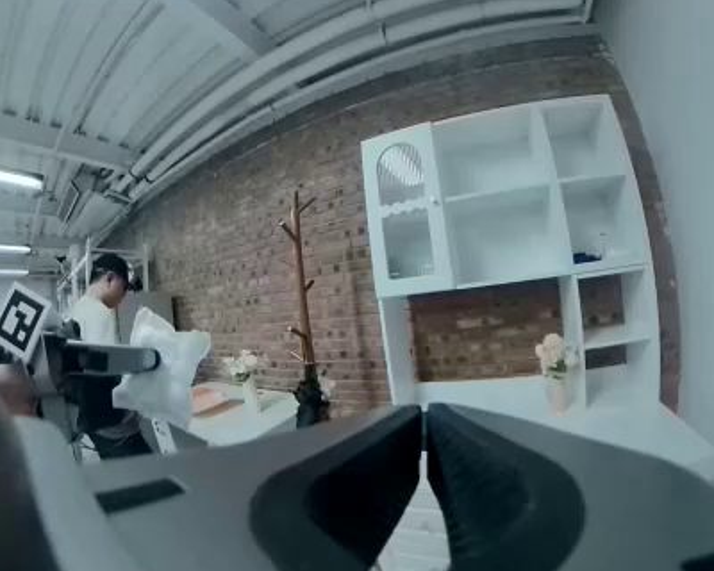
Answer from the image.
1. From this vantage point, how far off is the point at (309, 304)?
Around 1.60 meters
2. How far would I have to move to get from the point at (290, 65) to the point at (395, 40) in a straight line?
Around 0.63 meters
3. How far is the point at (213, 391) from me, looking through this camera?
Around 1.71 meters
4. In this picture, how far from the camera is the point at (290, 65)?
Around 1.31 meters
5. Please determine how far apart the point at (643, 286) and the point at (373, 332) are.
Around 1.21 meters
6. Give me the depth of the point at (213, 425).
Around 1.24 meters
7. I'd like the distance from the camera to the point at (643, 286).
Around 0.59 meters
